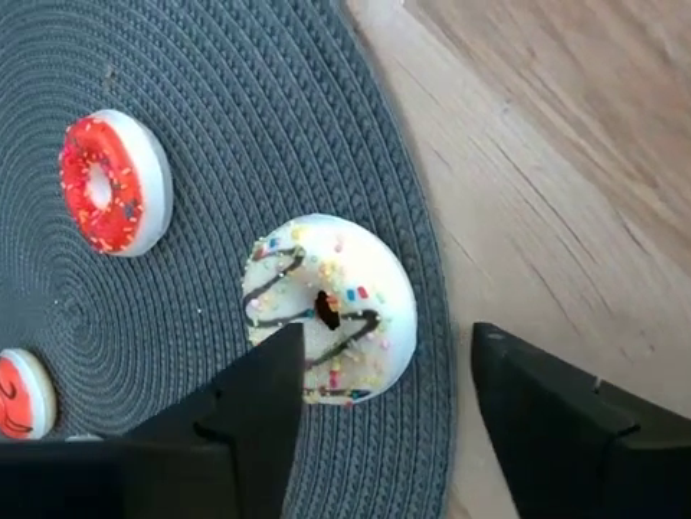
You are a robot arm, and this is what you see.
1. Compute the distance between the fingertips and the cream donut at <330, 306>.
1.8 cm
